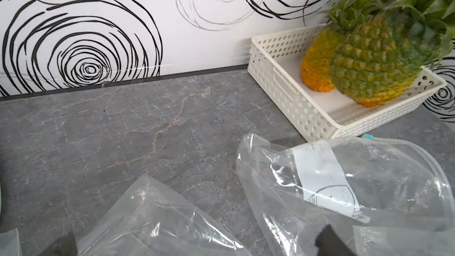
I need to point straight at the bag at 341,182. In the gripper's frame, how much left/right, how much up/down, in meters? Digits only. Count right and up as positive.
0.215, -0.180
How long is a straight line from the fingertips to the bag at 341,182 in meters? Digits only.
0.358
